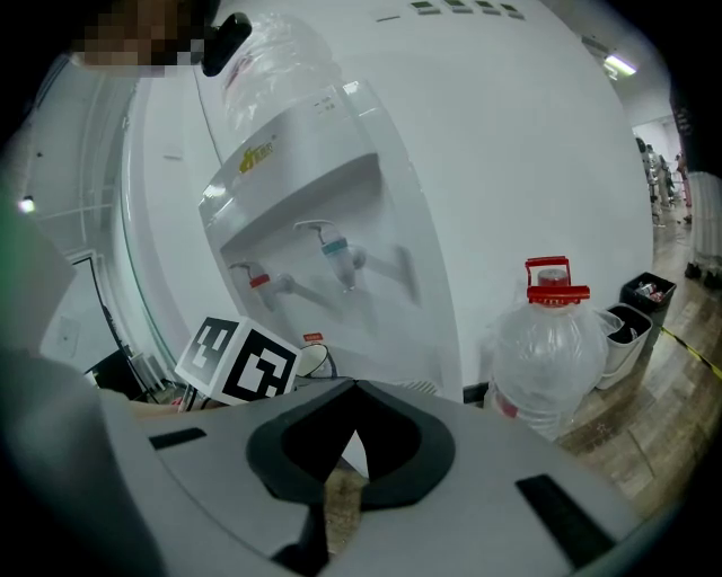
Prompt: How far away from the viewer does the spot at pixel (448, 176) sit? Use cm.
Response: 33.6 cm.

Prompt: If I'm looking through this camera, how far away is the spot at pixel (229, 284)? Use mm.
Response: The spot at pixel (229, 284) sits about 220 mm away.

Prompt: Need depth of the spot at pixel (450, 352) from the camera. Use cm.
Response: Somewhere near 19.2 cm.

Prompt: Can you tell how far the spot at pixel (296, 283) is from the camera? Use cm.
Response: 23.0 cm, roughly.

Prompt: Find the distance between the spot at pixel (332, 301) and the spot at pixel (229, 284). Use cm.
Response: Best guess: 16.1 cm.

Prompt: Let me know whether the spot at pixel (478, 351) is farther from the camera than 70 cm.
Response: nope

